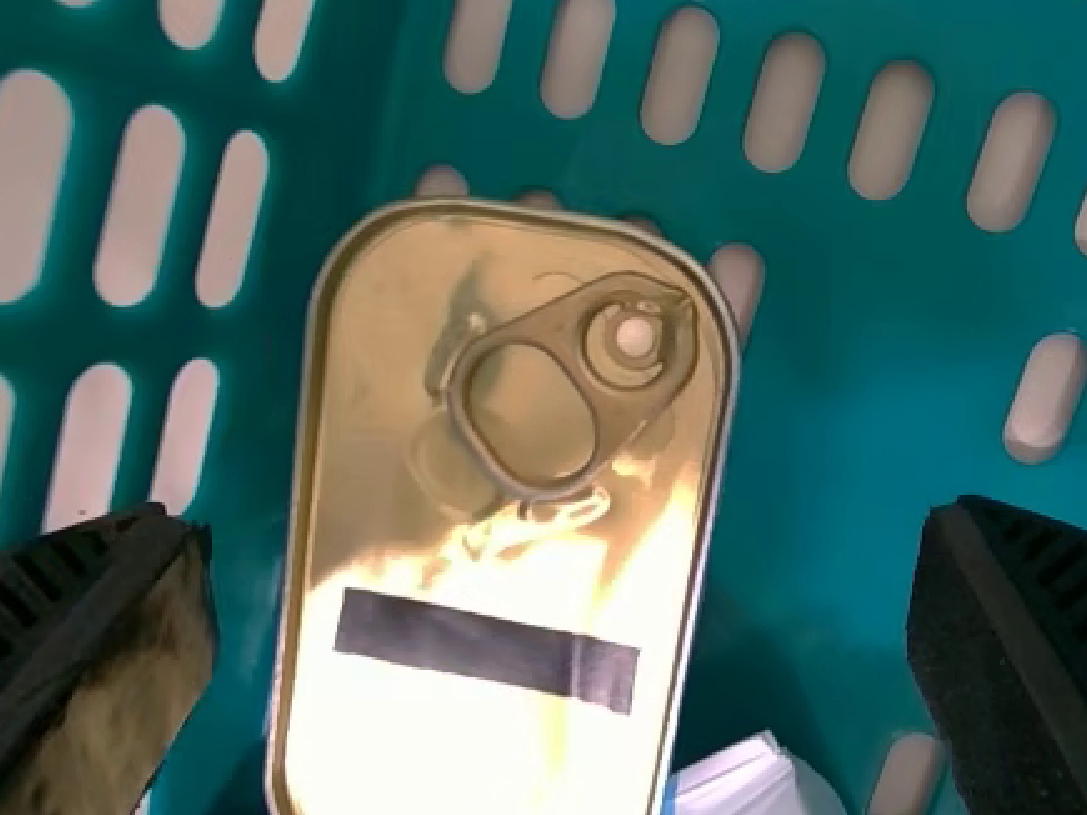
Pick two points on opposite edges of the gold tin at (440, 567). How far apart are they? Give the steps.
Physical span ~ 5.7 cm
Opposite edges: (292, 546), (695, 604)
Span in the image = sqrt((695 - 292)**2 + (604 - 546)**2) = 407 px
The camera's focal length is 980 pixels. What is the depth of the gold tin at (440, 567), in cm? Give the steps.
Distance = focal length * physical span / span in the image = 980 * 5.7 / 407 = 13.7 cm
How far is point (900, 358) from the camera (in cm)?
16.7
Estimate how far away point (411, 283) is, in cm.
12.8
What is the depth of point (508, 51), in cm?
16.6
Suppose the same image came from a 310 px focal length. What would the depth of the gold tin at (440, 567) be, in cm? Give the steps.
Distance = focal length * physical span / span in the image = 310 * 5.7 / 407 = 4.3 cm
